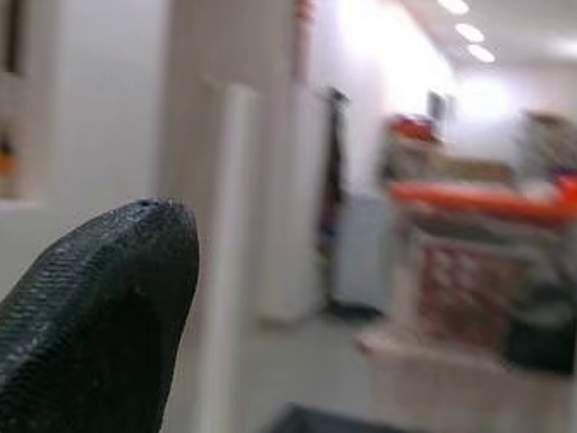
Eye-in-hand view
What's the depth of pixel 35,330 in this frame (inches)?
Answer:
2.7 in.
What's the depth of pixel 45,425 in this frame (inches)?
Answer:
2.7 in.
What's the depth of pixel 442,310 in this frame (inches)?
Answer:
46.1 in.
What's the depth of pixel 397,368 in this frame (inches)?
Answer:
46.6 in.
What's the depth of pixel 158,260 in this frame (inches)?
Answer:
3.4 in.
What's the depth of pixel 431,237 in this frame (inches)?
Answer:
46.2 in.
